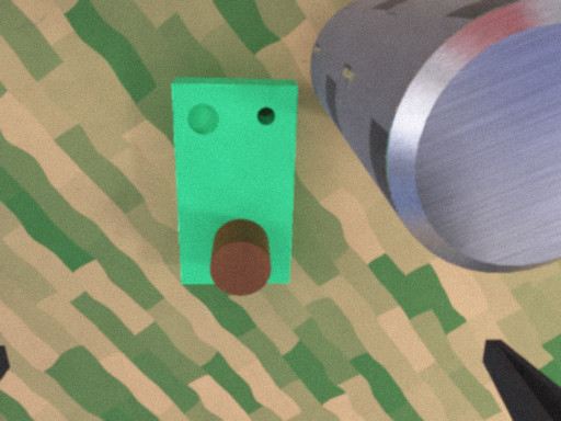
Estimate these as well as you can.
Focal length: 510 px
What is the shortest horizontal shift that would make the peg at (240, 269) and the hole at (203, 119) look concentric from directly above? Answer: 0.057 m
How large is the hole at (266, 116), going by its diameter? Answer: 0.007 m
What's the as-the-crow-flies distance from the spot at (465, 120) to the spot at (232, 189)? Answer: 0.137 m
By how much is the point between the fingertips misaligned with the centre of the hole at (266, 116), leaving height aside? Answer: 0.028 m
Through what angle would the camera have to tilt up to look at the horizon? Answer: 67°
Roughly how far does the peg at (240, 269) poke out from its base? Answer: 0.023 m
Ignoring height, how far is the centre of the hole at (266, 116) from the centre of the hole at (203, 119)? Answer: 0.025 m
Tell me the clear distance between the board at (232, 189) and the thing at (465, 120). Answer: 0.006 m
